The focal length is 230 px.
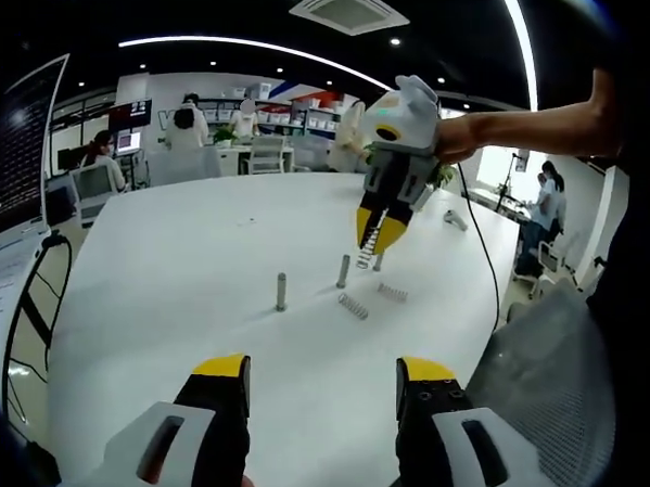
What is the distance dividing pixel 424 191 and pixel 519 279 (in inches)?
123.81

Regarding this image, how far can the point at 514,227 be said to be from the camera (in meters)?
1.22

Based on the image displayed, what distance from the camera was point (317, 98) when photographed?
17.631 ft

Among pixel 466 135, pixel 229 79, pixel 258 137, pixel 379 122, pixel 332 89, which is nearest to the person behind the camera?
pixel 379 122

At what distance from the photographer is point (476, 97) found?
3.32 m

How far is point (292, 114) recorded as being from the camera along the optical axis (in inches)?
153.34

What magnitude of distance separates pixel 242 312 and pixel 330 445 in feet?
0.68

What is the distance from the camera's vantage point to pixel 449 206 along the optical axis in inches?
48.00

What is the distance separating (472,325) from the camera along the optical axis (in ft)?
1.05

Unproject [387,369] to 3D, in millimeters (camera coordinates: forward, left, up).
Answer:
(239, -76, -151)

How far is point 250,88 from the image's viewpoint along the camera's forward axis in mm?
4568

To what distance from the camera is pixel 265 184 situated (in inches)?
38.41

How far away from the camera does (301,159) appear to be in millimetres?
2906

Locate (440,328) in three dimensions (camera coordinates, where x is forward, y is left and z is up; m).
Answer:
(0.312, -0.182, -0.132)

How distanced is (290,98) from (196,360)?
6.36 m

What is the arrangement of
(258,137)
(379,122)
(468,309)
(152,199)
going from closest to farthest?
1. (379,122)
2. (468,309)
3. (152,199)
4. (258,137)

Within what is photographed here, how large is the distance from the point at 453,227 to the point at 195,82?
19.475 ft

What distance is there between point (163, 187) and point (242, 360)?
3.469 feet

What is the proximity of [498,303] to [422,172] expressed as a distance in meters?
0.37

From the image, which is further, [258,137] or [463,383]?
[258,137]

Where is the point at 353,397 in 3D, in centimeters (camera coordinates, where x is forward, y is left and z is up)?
(20.2, -3.0, -16.3)

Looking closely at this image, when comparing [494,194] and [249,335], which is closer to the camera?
[249,335]

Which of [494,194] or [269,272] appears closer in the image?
[269,272]
